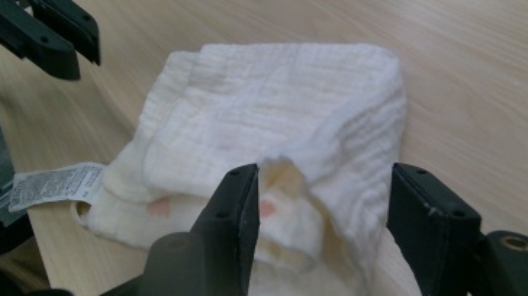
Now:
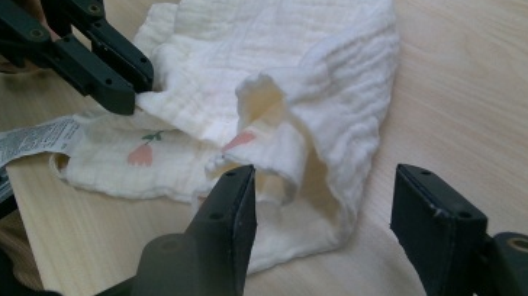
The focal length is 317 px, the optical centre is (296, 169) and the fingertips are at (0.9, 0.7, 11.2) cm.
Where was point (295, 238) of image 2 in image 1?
out of view
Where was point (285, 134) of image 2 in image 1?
[303, 211]
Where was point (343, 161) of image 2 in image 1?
[357, 235]
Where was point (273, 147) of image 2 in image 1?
[293, 225]
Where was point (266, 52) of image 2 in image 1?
[279, 111]
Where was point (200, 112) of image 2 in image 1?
[215, 169]
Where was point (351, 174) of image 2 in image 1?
[365, 244]
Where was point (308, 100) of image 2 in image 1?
[324, 179]
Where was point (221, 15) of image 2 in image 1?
[235, 71]
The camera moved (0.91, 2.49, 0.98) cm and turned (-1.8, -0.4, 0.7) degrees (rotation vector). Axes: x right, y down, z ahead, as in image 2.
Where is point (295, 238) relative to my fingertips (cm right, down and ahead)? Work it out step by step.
Same point in image 1: out of view, so can't triangulate
Depth by eye: about 13.8 cm
Right of the camera = (x - centre x) * depth / focal length = (295 - 296) * 13.8 / 317 = 0.0 cm
Down from the camera = (y - centre y) * depth / focal length = (238 - 169) * 13.8 / 317 = 3.0 cm
From the fingertips = (right, down, depth) - fingertips = (0.0, 3.0, 13.8) - (0.9, 0.7, 11.2) = (-0.9, 2.3, 2.6) cm
If I closed now, would that point be between the fingertips? no
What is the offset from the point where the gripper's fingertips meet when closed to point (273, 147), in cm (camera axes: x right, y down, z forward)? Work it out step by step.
Same point in image 1: (293, 225)
Lens distortion: small
Without the rotation = (293, 225) rotated by (1.8, 0.4, -0.7) degrees = (296, 215)
Shift in y = 215 - 147 = 68 px
Pixels from centre = 215 - 169 = 46 px
Depth = (focal length * move down - pixels from centre * move ahead) / shift = (317 * 2.49 - 46 * 0.98) / 68 = (789.33 - 45.08) / 68 = 744.25 / 68 = 10.9 cm
Right of the camera = (x - centre x) * depth / focal length = (273 - 296) * 10.9 / 317 = -0.8 cm
Down from the camera = (y - centre y) * depth / focal length = (147 - 169) * 10.9 / 317 = -0.8 cm
From the fingertips = (right, down, depth) - fingertips = (-0.8, -0.8, 10.9) - (0.9, 0.7, 11.2) = (-1.7, -1.5, -0.3) cm
If I closed now, would that point be between the fingertips? maybe
